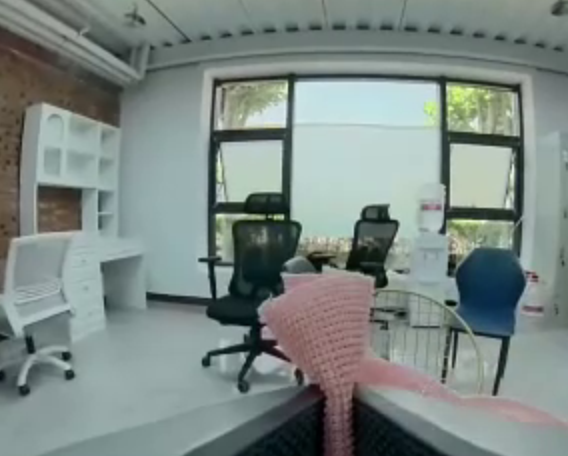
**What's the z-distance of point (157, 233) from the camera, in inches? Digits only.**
129

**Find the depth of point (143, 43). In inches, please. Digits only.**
119

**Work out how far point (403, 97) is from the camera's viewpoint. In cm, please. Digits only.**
295

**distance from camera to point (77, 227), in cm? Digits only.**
280

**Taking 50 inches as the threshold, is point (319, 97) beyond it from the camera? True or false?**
true

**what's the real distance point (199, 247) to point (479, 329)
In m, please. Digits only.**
2.70

